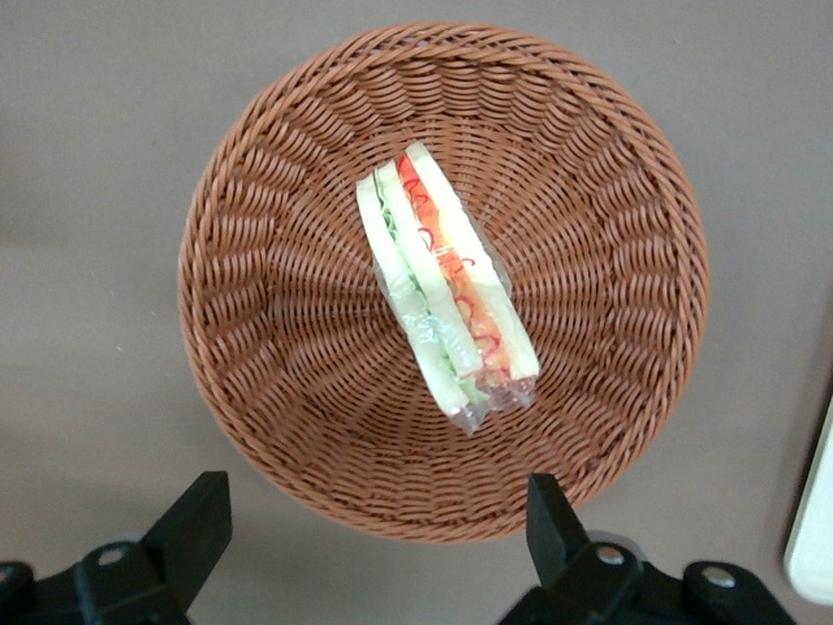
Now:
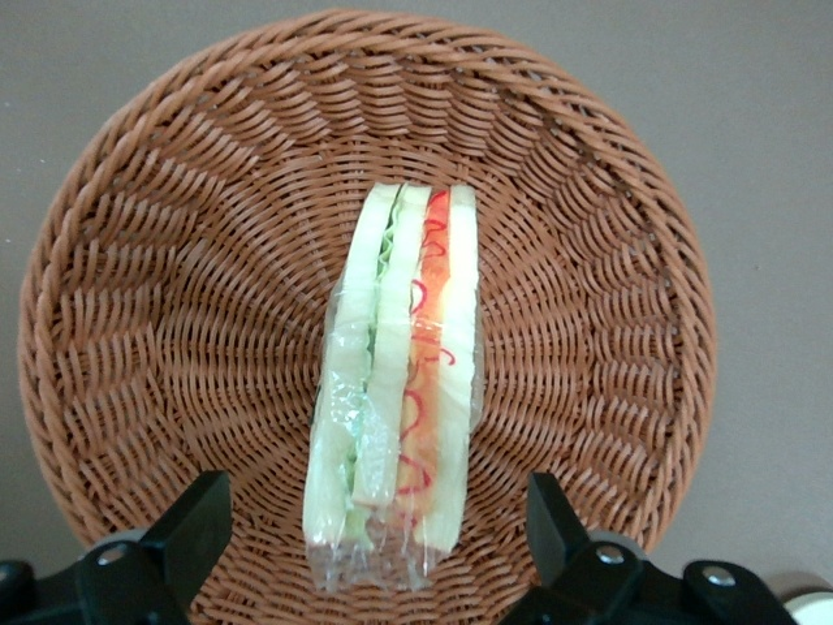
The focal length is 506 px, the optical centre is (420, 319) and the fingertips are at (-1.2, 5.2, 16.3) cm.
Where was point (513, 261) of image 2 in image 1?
[519, 193]
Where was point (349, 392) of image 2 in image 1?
[420, 320]
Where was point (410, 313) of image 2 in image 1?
[429, 250]
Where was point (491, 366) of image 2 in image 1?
[523, 280]
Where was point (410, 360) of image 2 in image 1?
[446, 278]
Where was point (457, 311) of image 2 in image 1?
[457, 229]
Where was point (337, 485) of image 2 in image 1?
[445, 374]
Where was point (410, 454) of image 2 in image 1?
[478, 332]
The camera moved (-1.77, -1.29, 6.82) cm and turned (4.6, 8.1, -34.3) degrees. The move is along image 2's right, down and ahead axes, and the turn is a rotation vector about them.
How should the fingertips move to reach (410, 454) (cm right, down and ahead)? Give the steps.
Same point in image 1: (478, 332)
Lens distortion: small
Without the rotation = (478, 332) rotated by (-4.6, -8.1, 34.3) degrees = (381, 380)
Shift in y = 380 − 454 = -74 px
Pixels from centre = 380 − 319 = 61 px
Depth = (focal length × move down − pixels from centre × move ahead) ÷ shift = (506 × (-1.29) − 61 × 6.82) ÷ (-74) = (-652.74 − 416.02) ÷ (-74) = -1068.76 ÷ (-74) = 14.4 cm
Right of the camera = (x − centre x) × depth ÷ focal length = (410 − 420) × 14.4 ÷ 506 = -0.3 cm
Down from the camera = (y − centre y) × depth ÷ focal length = (454 − 319) × 14.4 ÷ 506 = 3.8 cm
From the fingertips = (right, down, depth) − fingertips = (-0.3, 3.8, 14.4) − (-1.2, 5.2, 16.3) = (0.9, -1.4, -1.9) cm
Between the fingers? maybe
